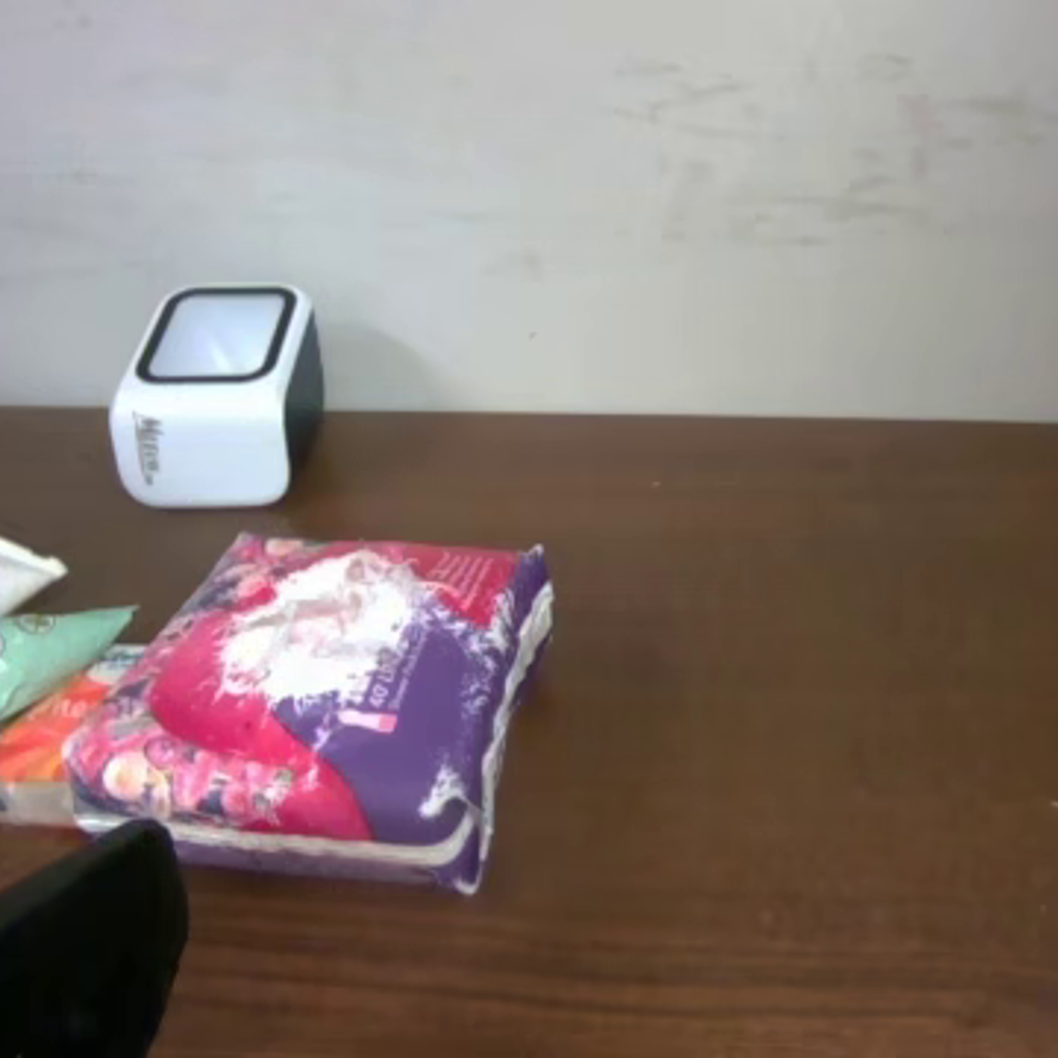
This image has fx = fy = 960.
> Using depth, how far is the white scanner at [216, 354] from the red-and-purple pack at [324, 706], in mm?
approximately 311mm
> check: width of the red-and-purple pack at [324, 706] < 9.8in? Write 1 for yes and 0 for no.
1
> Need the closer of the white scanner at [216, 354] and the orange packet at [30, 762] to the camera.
the orange packet
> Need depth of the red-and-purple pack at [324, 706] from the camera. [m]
approximately 0.281m
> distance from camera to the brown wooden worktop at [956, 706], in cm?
approximately 37.6cm
